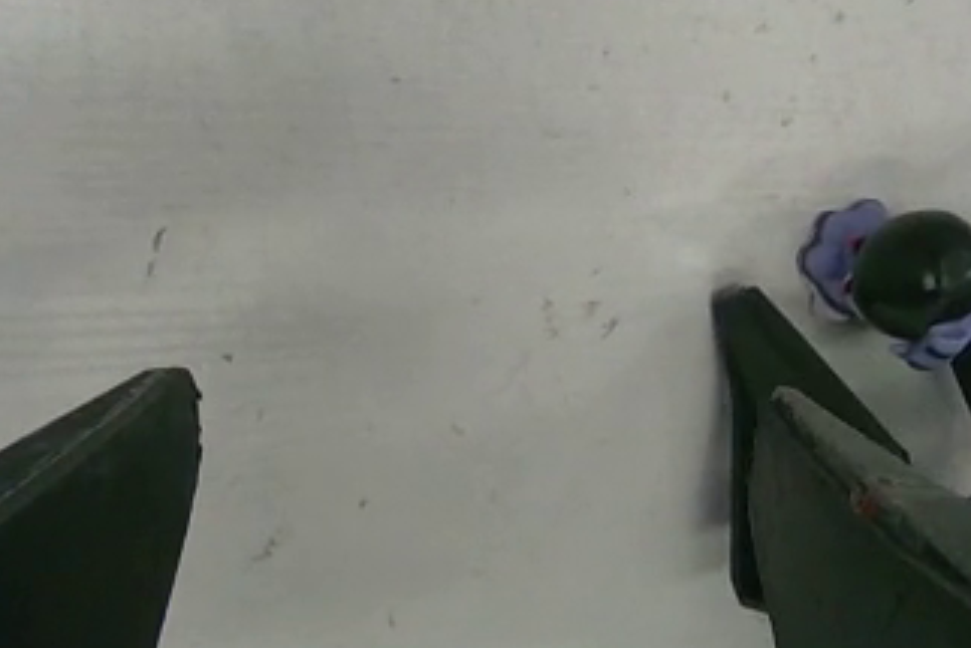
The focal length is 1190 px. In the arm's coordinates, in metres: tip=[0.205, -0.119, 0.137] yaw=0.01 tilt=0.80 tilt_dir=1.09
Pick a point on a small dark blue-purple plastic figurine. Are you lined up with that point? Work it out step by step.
Small dark blue-purple plastic figurine: at (915, 272)
Where the gripper would land if lowered vertically: (250, 250)
Gap right in the picture ≈ 0.152 m
Gap up in the picture ≈ -0.010 m
Picture right, in the arm's axes = (cos(yaw), sin(yaw)) = (cos(0.01), sin(0.01)) = (1.000, 0.010)
Picture up, in the arm's axes = (-sin(yaw), cos(yaw)) = (-0.010, 1.000)
Move = gap right · picture right + gap up · picture up = 0.152 · (1.000, 0.010) + (-0.010) · (-0.010, 1.000) = (0.152, -0.008) m
New position = tip + move = (0.205, -0.119) + (0.152, -0.008) = (0.357, -0.127) m
Length of the move = √(0.152² + (-0.008)²) = 0.152 m
Lined up (within 0.02 m)? 0.152 ≥ 0.02, so no
